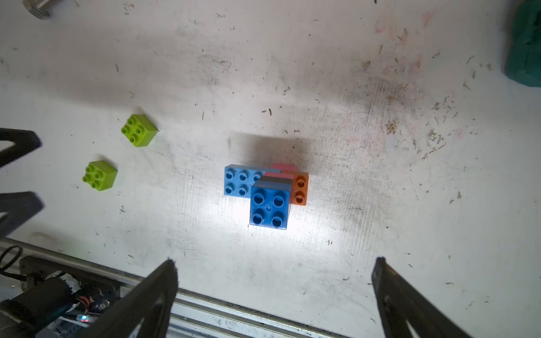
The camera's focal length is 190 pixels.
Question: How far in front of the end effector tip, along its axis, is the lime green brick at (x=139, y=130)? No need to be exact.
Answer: About 19 cm

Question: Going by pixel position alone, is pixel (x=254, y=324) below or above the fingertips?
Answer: Below

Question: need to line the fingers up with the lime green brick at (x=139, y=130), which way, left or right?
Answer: Left

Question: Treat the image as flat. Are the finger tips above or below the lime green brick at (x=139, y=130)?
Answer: Below

